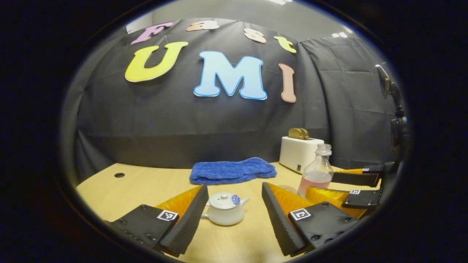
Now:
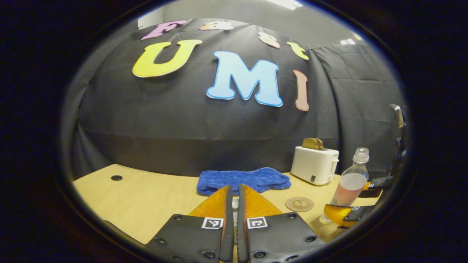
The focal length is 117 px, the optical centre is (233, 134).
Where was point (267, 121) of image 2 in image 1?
[252, 114]
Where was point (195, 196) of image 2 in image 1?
[188, 185]
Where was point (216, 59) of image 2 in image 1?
[202, 59]
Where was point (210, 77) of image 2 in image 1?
[197, 77]
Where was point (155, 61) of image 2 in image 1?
[145, 65]
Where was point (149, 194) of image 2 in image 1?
[149, 186]
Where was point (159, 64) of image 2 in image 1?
[149, 68]
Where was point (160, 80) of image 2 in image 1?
[151, 83]
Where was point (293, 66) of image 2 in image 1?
[279, 60]
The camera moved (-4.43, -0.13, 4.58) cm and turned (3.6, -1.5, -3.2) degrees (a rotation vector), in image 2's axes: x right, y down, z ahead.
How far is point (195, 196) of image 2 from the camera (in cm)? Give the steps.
Same point in image 1: (188, 185)
Lens distortion: too large to triangulate
Estimated depth ≈ 31.3 cm
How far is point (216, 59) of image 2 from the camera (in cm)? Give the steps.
Same point in image 1: (202, 59)
Lens distortion: too large to triangulate
Estimated depth ≈ 47.9 cm
